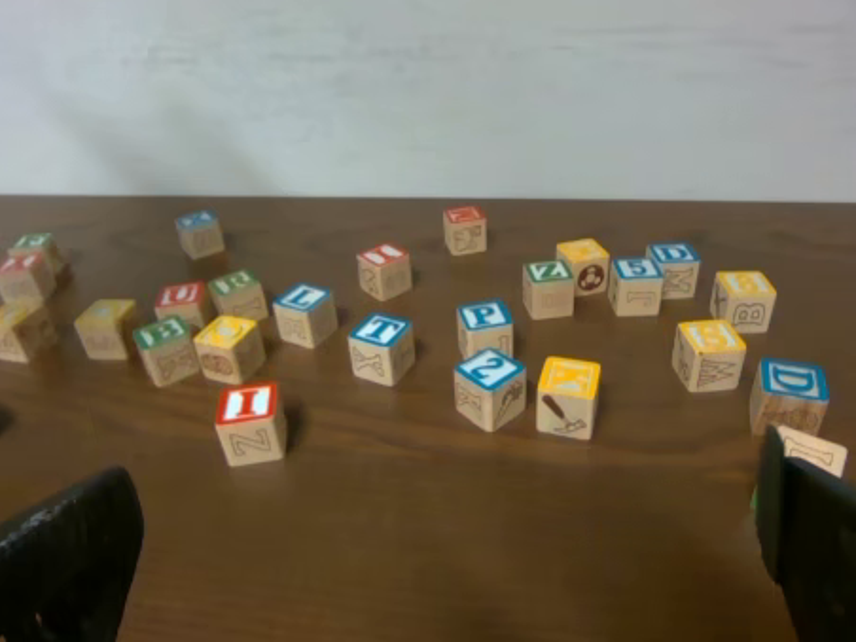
Q1. the cube near (491, 375) how wide
A) 4cm B) 15cm C) 8cm D) 2cm
A1. A

Q2. How far does the camera sit from the cube near (491, 375)?
A) 33cm B) 20cm
A2. A

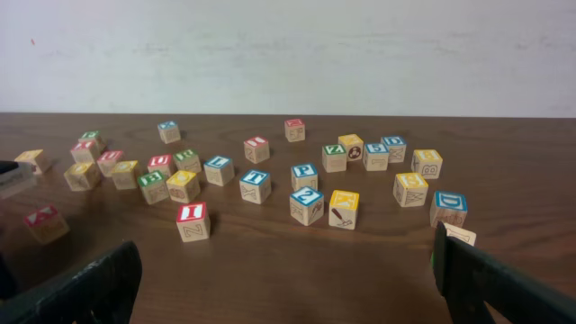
Q3. How far does the camera sit from the cube near (307, 199)?
A) 18cm B) 10cm C) 63cm D) 34cm
A3. D

